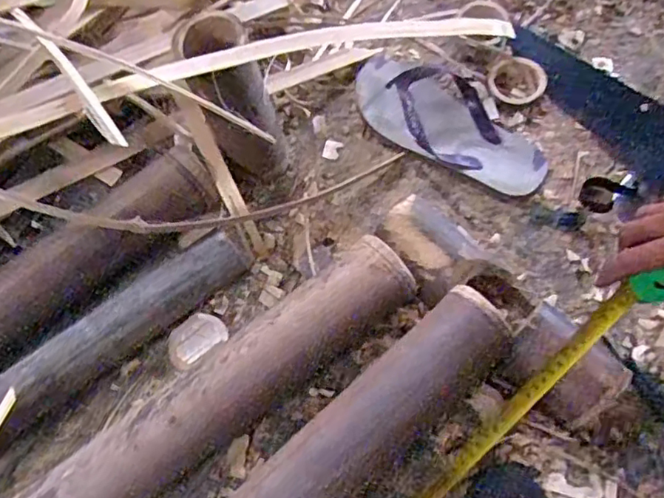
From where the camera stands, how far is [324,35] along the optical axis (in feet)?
1.769

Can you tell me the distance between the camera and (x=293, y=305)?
0.595 meters

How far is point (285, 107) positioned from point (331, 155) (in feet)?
0.294

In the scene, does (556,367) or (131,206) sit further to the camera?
(131,206)

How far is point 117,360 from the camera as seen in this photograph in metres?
0.629

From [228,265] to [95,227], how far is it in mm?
144

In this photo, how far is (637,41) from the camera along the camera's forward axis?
75.6cm

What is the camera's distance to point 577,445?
575 millimetres

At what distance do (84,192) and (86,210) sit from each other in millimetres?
19

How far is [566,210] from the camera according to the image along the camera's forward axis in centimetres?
67.6

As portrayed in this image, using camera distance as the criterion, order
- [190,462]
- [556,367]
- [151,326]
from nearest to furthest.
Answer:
[556,367] < [190,462] < [151,326]

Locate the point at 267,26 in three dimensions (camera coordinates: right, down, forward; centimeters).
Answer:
(-7.2, -24.6, 65.0)

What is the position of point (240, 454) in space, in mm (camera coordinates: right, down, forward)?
(-93, 210, 600)

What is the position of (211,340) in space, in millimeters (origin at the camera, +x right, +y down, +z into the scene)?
(-131, 99, 634)

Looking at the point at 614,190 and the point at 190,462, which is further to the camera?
the point at 614,190

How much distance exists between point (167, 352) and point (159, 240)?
12.6 cm

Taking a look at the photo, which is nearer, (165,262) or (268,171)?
(165,262)

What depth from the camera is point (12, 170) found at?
2.067ft

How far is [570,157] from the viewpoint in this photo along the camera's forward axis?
70.0cm

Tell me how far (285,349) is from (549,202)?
1.143 feet

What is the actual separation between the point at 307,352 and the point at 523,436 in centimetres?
23.1

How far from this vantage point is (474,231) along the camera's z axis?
674mm

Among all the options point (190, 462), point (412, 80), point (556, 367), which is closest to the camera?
point (556, 367)
